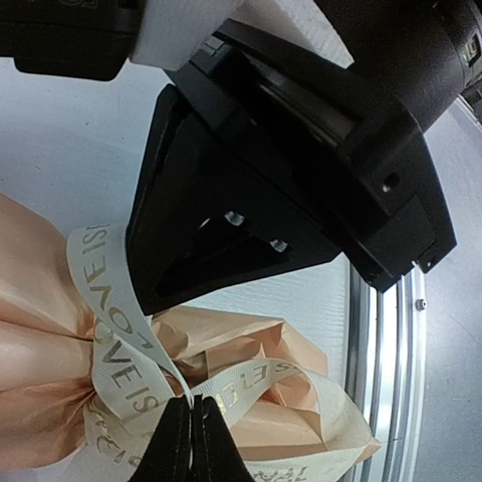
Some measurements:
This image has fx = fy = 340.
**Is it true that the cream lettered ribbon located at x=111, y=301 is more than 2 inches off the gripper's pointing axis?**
no

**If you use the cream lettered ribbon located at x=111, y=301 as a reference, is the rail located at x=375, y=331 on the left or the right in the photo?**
right

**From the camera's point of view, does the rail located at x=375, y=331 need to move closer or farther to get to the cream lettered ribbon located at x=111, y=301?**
closer

